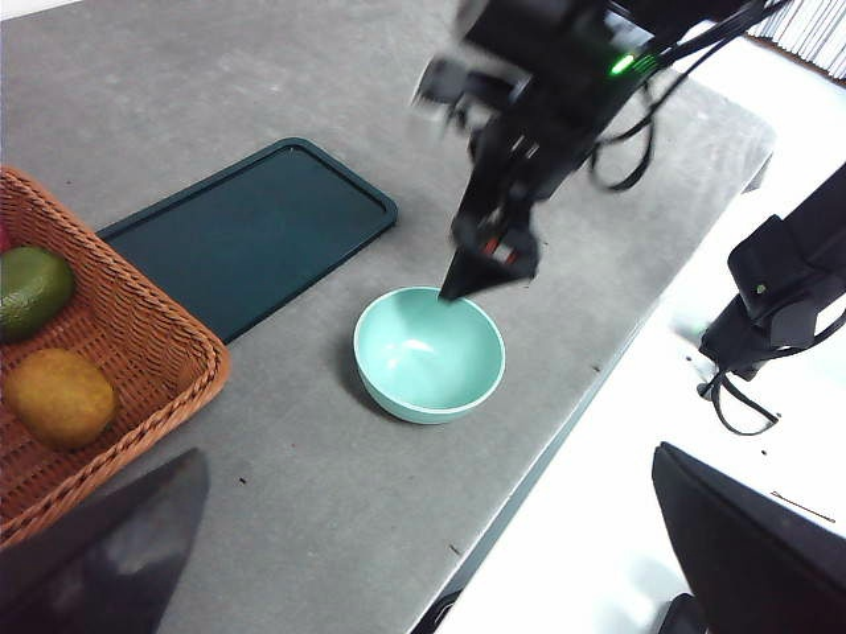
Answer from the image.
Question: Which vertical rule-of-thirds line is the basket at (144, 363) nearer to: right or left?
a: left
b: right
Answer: a: left

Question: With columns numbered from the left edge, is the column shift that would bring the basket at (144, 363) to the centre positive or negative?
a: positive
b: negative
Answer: a: positive

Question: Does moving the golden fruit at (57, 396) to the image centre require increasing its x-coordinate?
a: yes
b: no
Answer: a: yes

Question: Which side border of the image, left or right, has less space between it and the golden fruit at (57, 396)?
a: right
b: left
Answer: b: left

